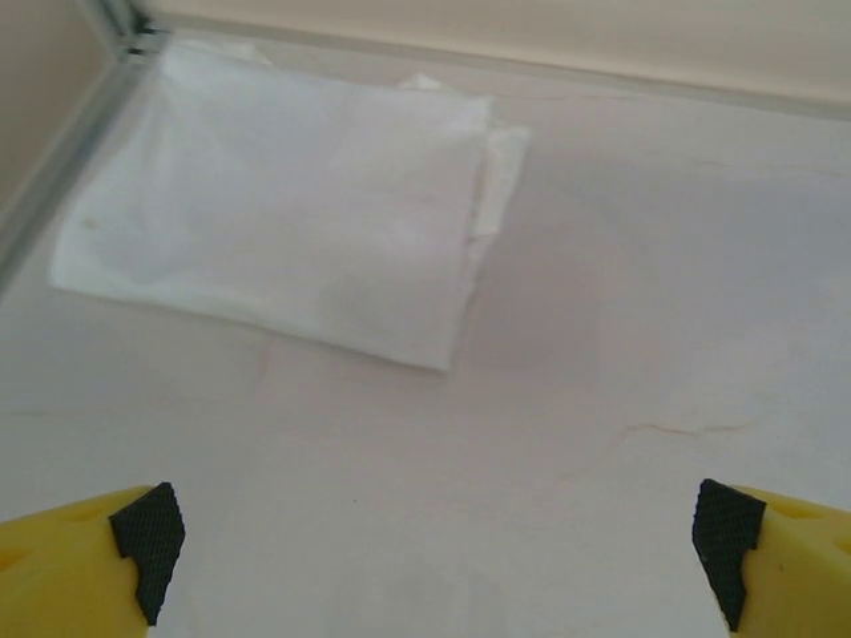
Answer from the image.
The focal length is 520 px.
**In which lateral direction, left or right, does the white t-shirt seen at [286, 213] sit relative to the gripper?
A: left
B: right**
A

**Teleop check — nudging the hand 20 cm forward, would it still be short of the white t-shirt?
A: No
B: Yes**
B

